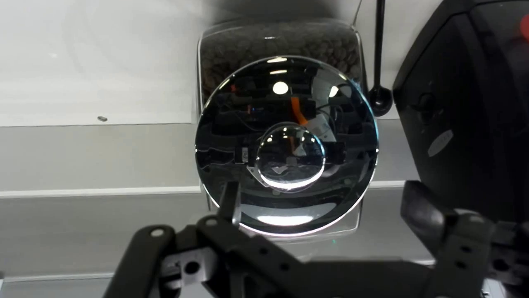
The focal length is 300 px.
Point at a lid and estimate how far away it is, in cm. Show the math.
Location: (287, 139)
Endpoints: (195, 146), (377, 146)
Apparent size = 377 - 195 = 182 px
True size: about 12.4 cm
Distance from the camera = focal length * true size / apparent size = 300 * 12.4 / 182 = 20.4 cm
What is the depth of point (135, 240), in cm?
10.4
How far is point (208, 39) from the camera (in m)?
0.24
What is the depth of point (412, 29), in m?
0.31
